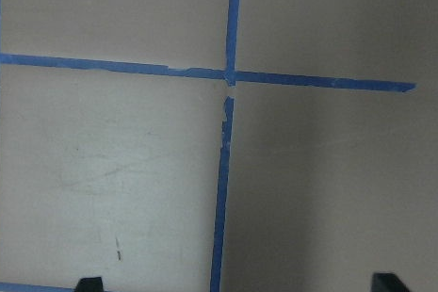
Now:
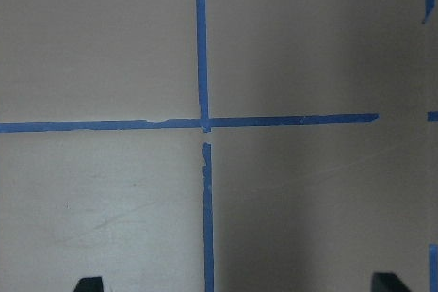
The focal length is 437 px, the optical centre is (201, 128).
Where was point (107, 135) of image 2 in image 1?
[125, 78]
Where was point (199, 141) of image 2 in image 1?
[221, 94]
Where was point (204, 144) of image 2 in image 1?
[227, 98]
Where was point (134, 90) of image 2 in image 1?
[158, 33]
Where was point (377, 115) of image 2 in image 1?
[413, 85]
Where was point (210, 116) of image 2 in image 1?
[236, 69]
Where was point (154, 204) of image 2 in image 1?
[169, 156]
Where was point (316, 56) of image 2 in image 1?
[356, 15]
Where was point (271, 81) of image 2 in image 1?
[306, 37]
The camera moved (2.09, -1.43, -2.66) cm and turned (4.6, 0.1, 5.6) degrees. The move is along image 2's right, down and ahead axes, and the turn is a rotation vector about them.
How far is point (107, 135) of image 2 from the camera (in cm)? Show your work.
Same point in image 1: (125, 78)
Lens distortion: small
With the camera's turn undone = (125, 78) rotated by (-4.6, -0.1, -5.6) degrees = (122, 121)
Disparity in x = 122 - 107 = 15 px
Pixels from centre = 122 - 201 = -79 px
Depth = (focal length * move right - pixels from centre * move ahead) / disparity = (437 * 2.09 - (-79) * (-2.66)) / 15 = (913.33 - 210.14) / 15 = 703.19 / 15 = 46.9 cm
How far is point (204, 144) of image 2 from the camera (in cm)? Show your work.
Same point in image 1: (227, 98)
Lens distortion: small
With the camera's turn undone = (227, 98) rotated by (-4.6, -0.1, -5.6) degrees = (225, 131)
Disparity in x = 225 - 204 = 21 px
Pixels from centre = 225 - 201 = 24 px
Depth = (focal length * move right - pixels from centre * move ahead) / disparity = (437 * 2.09 - 24 * (-2.66)) / 21 = (913.33 - (-63.84)) / 21 = 977.17 / 21 = 46.5 cm
